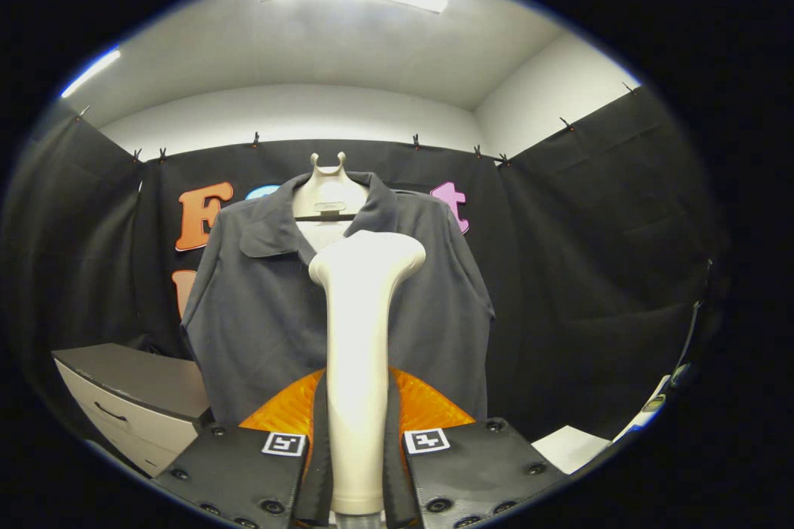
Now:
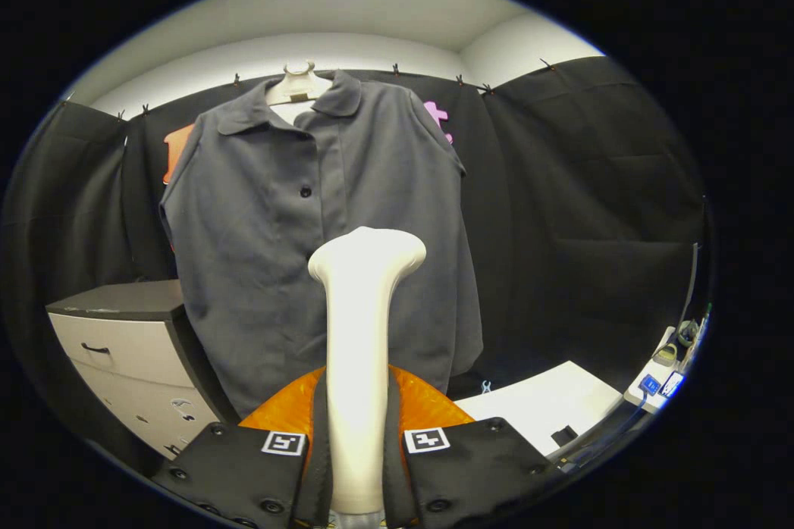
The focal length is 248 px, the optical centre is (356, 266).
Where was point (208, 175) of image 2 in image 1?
[232, 302]
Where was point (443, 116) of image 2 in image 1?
[461, 199]
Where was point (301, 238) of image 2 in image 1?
hidden
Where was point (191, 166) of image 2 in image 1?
[212, 285]
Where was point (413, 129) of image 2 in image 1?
[449, 266]
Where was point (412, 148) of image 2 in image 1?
[447, 291]
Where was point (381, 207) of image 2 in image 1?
[410, 355]
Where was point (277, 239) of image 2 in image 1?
hidden
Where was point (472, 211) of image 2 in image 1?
hidden
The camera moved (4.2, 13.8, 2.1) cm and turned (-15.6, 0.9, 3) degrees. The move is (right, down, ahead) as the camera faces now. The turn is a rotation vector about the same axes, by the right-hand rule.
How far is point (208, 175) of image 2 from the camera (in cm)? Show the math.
Same point in image 1: (232, 302)
Lens distortion: too large to triangulate
Depth by eye ≈ 30.4 cm
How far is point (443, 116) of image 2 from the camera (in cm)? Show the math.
Same point in image 1: (461, 199)
Lens distortion: too large to triangulate
Depth by eye ≈ 90.0 cm
